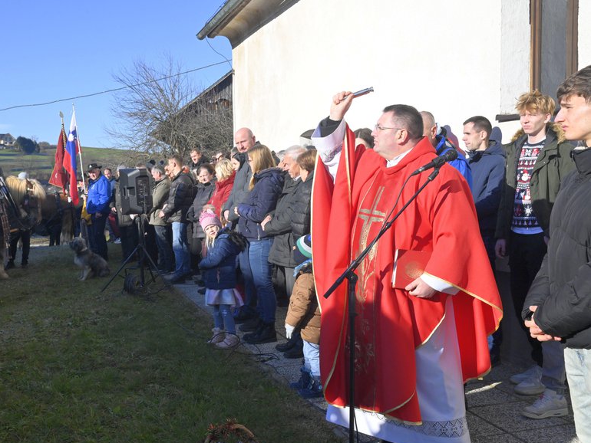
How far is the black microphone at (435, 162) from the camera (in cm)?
292.2
